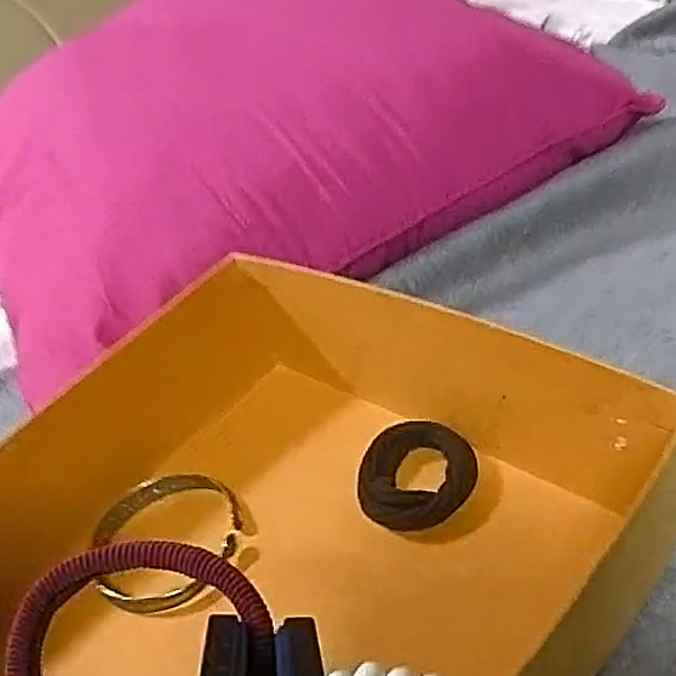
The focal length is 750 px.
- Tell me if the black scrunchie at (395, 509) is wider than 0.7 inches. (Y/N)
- Y.
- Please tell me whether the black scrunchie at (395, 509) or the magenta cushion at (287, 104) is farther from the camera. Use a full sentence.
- Of the black scrunchie at (395, 509) and the magenta cushion at (287, 104), the one farther from the camera is the magenta cushion.
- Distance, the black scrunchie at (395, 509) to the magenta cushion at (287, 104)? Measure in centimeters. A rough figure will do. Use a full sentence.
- A string stretched from the black scrunchie at (395, 509) to the magenta cushion at (287, 104) would measure 22 centimeters.
